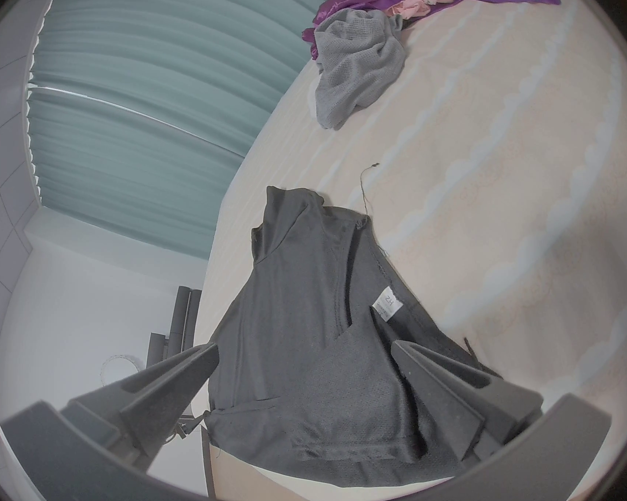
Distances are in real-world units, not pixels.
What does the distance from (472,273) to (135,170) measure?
2.118 metres

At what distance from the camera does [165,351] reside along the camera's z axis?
1.557 m

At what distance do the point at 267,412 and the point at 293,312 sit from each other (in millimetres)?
147

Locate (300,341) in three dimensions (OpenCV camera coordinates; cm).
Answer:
(-1.4, 10.6, 20.8)

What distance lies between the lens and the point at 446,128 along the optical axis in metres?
0.137

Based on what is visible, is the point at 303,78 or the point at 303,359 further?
the point at 303,78

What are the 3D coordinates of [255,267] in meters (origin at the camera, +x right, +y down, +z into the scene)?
(-0.114, 0.032, 0.360)

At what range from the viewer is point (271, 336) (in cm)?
25.6

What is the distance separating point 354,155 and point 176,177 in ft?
5.841

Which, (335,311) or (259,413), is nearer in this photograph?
(335,311)

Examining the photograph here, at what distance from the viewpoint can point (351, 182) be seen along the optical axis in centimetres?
22.4

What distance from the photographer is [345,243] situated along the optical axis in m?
0.191

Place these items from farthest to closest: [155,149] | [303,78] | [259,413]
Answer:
[155,149]
[303,78]
[259,413]

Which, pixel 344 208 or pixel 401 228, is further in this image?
pixel 344 208

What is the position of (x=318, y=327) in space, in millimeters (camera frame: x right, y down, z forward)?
(6, 81, 193)

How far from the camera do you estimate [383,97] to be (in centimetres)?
21.8

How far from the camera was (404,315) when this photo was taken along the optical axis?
128 mm

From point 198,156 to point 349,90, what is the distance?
1552 mm

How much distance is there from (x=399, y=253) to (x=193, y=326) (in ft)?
7.862

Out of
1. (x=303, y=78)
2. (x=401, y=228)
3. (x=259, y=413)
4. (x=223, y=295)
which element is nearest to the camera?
(x=401, y=228)

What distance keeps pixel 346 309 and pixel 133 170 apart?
206.4 cm

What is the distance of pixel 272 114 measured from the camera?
1023mm

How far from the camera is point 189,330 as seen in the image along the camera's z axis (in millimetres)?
1803
